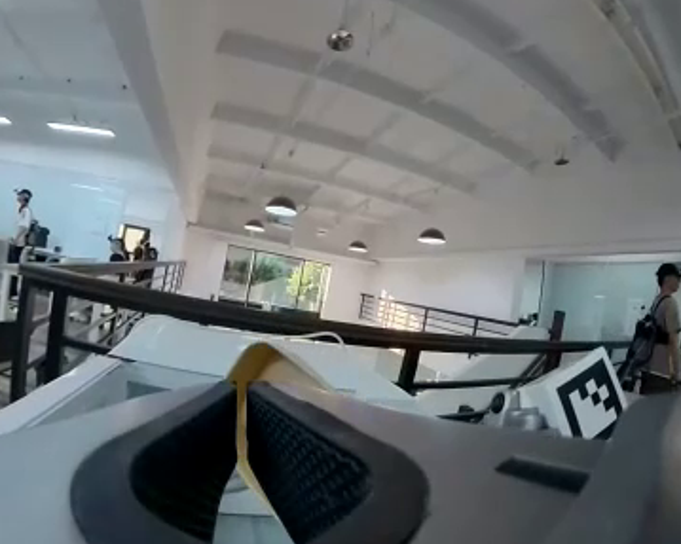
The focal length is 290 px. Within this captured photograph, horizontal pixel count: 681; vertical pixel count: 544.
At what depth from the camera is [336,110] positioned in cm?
418.4

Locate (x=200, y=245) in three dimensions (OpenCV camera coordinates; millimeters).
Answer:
(-3030, -557, 5726)

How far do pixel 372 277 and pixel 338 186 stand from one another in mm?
2545

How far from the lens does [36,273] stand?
0.616 m

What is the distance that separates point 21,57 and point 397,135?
6431 mm

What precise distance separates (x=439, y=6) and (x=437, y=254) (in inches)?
202.18

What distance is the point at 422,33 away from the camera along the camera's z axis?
2.548 m

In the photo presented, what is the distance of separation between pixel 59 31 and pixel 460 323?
855.5 centimetres

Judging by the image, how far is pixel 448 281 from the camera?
259.08 inches

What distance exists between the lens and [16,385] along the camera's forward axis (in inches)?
23.57

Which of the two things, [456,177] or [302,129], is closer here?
[302,129]

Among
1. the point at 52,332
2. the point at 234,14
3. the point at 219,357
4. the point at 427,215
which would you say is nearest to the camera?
the point at 219,357

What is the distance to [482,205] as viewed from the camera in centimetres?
610.8

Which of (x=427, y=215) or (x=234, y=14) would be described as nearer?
(x=234, y=14)

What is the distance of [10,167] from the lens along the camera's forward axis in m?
2.878

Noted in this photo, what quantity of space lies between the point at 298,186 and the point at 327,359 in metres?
6.151

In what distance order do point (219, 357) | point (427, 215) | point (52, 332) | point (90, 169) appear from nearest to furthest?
point (219, 357) < point (52, 332) < point (90, 169) < point (427, 215)

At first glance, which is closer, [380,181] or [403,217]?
[380,181]

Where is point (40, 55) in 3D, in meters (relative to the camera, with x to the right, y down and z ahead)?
(-4.168, -3.280, 1.958)

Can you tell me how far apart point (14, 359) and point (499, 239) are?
681.3 centimetres

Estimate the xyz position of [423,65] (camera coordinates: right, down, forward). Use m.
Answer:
(1.153, -2.391, 3.065)

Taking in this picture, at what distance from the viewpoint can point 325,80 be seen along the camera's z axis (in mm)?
3358

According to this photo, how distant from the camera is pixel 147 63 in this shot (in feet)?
3.519
